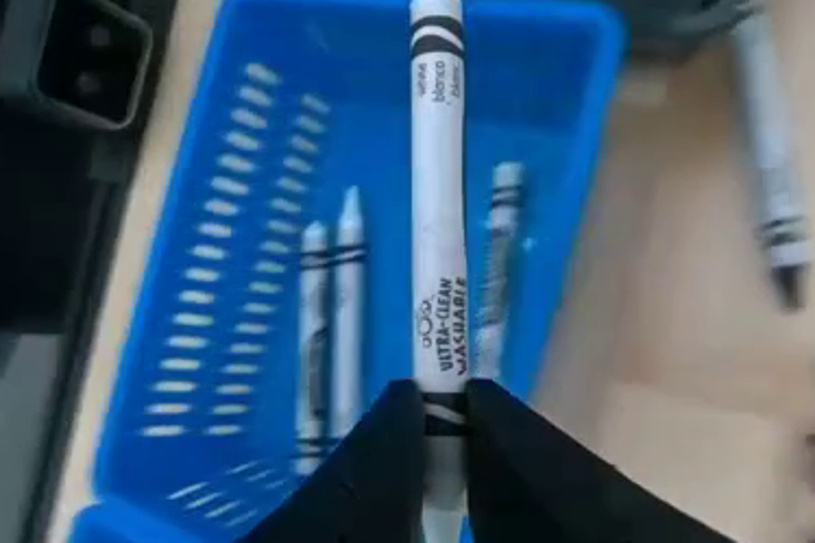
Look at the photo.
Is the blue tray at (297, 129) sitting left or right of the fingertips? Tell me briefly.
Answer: The answer is left.
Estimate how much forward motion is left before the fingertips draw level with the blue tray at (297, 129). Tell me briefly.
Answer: 13.5 cm.
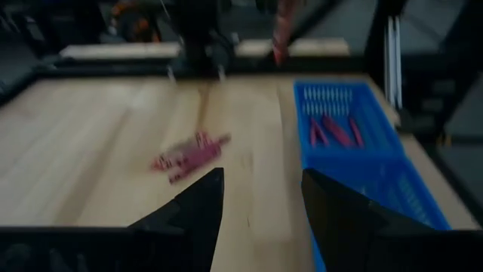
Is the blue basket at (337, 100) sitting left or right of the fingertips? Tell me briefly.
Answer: The answer is right.
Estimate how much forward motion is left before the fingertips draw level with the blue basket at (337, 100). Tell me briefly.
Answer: 29.4 cm.
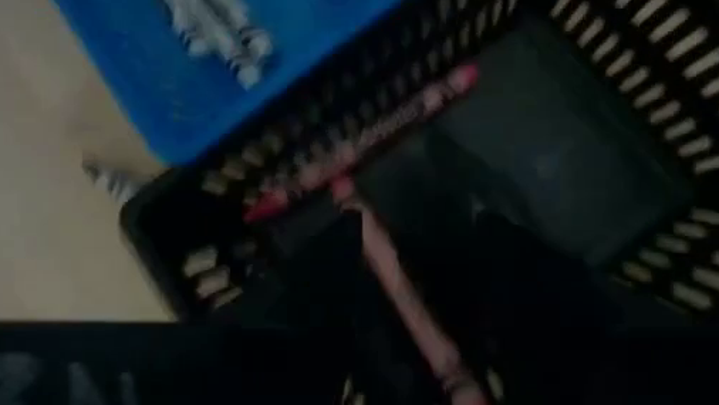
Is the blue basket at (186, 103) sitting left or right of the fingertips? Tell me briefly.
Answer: The answer is left.
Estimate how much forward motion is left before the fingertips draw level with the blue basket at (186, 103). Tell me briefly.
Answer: 4.1 cm.
